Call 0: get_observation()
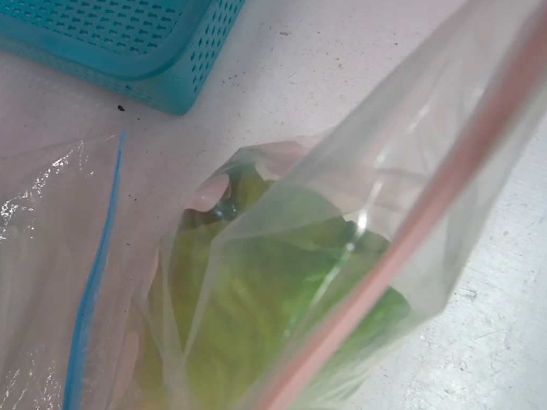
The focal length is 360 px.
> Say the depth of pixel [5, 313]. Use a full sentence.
Looking through the camera, pixel [5, 313] is about 25.3 cm away.
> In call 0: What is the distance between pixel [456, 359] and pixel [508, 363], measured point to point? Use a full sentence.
Pixel [508, 363] lies at a distance from pixel [456, 359] of about 2.9 cm.
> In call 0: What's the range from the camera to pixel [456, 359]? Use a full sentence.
The distance from the camera to pixel [456, 359] is 24.2 cm.
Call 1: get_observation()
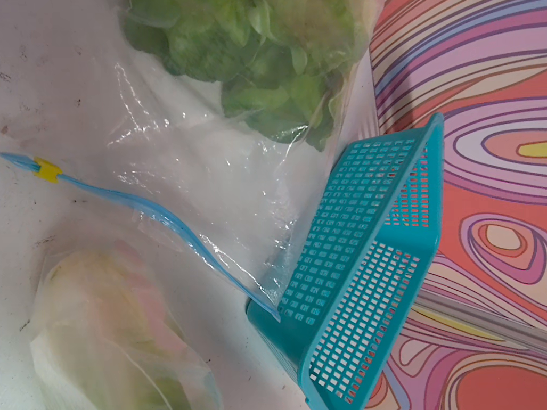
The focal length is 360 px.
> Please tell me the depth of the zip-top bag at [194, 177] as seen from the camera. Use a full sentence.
Relative to the camera, the zip-top bag at [194, 177] sits at a depth of 30.6 cm.
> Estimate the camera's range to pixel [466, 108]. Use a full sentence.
The camera is separated from pixel [466, 108] by 57.5 cm.
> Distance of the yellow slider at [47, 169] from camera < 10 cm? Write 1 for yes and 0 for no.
0
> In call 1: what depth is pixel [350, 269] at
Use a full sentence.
Measured from the camera, pixel [350, 269] is 36.3 cm away.
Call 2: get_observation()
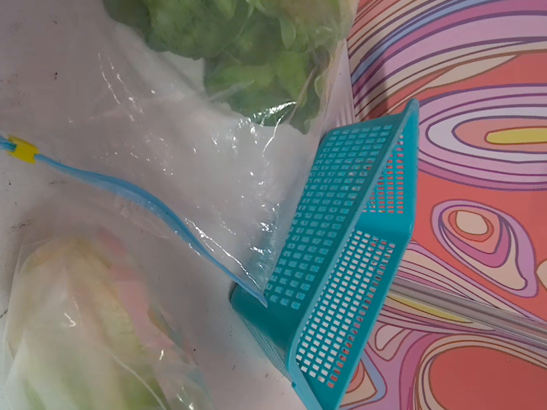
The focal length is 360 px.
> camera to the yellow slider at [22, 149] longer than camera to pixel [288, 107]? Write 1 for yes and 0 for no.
0
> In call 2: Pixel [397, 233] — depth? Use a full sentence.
The depth of pixel [397, 233] is 64.6 cm.
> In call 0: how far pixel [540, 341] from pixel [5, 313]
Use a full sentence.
Pixel [540, 341] and pixel [5, 313] sit about 37.8 cm from each other.
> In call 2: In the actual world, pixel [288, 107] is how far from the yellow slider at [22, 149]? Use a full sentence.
A string stretched from pixel [288, 107] to the yellow slider at [22, 149] would measure 18.6 cm.
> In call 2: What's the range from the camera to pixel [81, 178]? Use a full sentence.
From where the picture was taken, pixel [81, 178] is about 22.1 cm away.
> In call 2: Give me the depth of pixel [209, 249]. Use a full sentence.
The distance from the camera to pixel [209, 249] comes out to 35.6 cm.
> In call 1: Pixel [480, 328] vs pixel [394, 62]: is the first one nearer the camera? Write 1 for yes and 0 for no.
0
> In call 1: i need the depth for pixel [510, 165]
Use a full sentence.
The depth of pixel [510, 165] is 60.7 cm.
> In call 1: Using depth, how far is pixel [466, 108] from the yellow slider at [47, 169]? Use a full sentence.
distance from pixel [466, 108] to the yellow slider at [47, 169] is roughly 55.7 cm
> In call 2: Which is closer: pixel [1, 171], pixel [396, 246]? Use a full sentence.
In the comparison between pixel [1, 171] and pixel [396, 246], the closer to the camera is pixel [1, 171].
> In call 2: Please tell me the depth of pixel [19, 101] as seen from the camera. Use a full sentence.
The camera is separated from pixel [19, 101] by 18.4 cm.
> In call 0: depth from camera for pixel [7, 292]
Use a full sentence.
Relative to the camera, pixel [7, 292] sits at a depth of 25.8 cm.
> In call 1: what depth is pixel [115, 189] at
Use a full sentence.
The depth at pixel [115, 189] is 24.4 cm.
